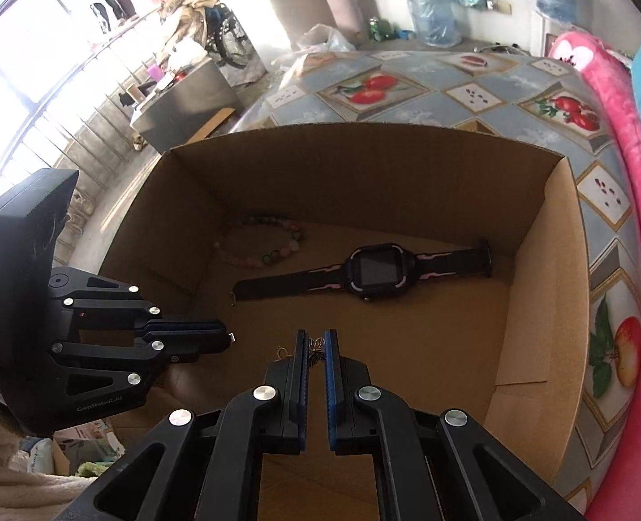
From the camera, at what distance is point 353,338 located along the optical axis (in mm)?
194

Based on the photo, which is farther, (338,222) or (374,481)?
(338,222)

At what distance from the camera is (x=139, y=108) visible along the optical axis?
106.8cm

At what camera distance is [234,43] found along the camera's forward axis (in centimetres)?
149.3

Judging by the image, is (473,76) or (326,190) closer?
(326,190)

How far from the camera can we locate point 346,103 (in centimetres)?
33.1

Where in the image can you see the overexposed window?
[22, 81]

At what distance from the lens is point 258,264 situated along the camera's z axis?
0.817 feet

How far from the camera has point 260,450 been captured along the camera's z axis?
61 mm

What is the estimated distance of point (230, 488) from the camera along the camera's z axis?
0.131ft

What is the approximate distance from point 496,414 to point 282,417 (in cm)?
13.8

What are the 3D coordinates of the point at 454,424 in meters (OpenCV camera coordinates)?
(0.036, 0.044, 0.058)

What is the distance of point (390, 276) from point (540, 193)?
0.387 ft

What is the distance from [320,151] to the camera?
0.542ft

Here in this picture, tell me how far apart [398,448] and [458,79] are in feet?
1.40

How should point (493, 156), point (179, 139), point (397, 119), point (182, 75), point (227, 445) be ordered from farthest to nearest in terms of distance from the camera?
1. point (179, 139)
2. point (182, 75)
3. point (397, 119)
4. point (493, 156)
5. point (227, 445)

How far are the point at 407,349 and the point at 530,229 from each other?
0.390 ft

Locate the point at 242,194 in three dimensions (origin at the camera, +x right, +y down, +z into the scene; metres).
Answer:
(-0.073, -0.062, 0.244)

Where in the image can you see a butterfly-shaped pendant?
(315, 352)
